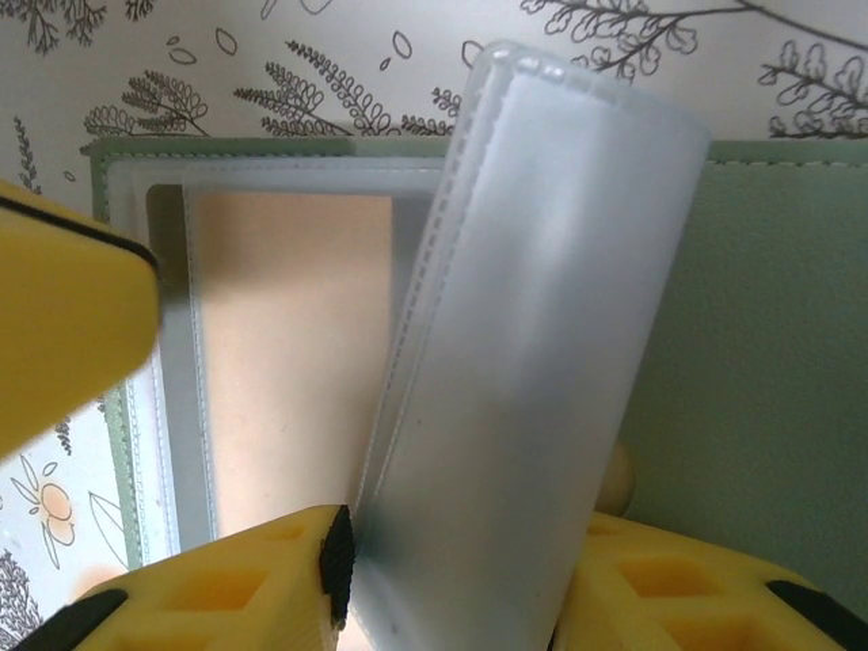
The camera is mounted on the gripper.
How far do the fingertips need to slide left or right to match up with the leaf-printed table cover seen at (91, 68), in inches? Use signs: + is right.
-2.8
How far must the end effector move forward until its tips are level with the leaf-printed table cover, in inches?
1.9
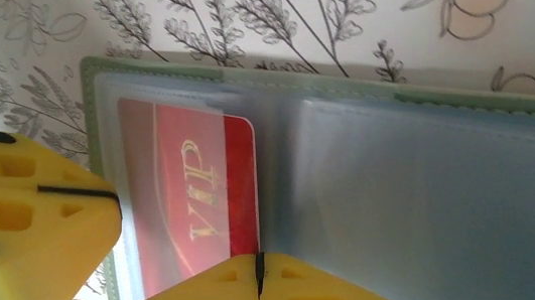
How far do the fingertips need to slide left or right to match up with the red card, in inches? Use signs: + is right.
-0.8
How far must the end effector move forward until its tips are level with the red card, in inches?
1.2
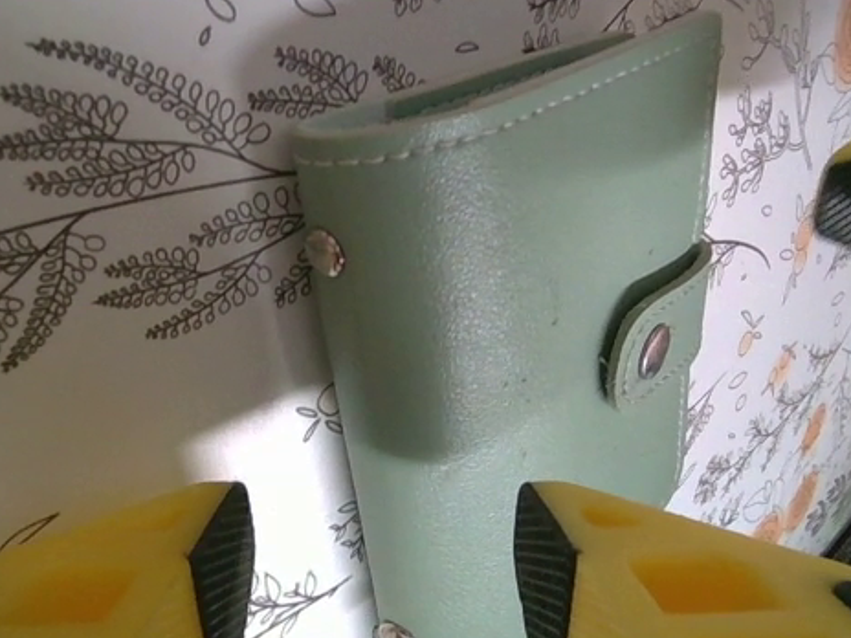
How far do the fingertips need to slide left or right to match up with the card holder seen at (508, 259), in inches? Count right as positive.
0.6
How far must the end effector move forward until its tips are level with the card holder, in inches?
0.6
